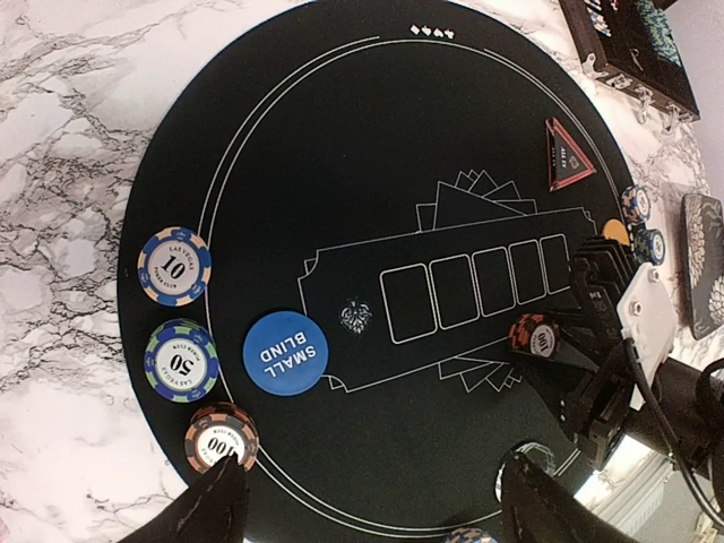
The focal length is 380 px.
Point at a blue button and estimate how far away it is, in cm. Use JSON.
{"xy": [285, 345], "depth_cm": 20.9}
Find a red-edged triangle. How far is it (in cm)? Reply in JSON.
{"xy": [571, 166], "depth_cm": 29.8}
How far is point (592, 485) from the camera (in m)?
0.313
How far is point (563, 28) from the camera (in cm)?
32.9
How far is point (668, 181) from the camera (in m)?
0.390
